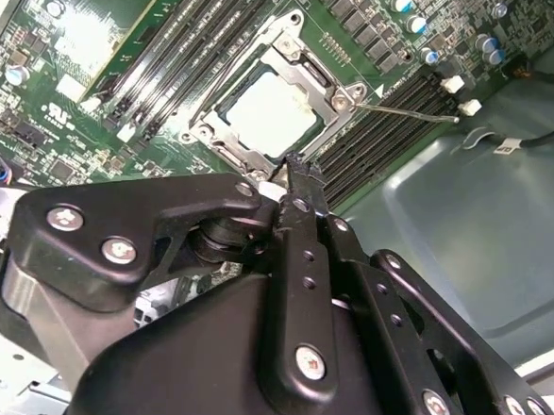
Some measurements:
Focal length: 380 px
how far is pixel <365, 341> from the thin locking lever @ <409, 111> in real life
(in centimetres) No need to be exact.
18 centimeters
how far is pixel <56, 41> from pixel <373, 273> in real life
(in centimetres) No need to be exact.
20 centimeters
how far is pixel <417, 370> from pixel <269, 264> in real life
(in centimetres) No need to be exact.
4 centimeters
how far is pixel <533, 124> from pixel <2, 391> in real life
(in centimetres) No need to be exact.
35 centimeters
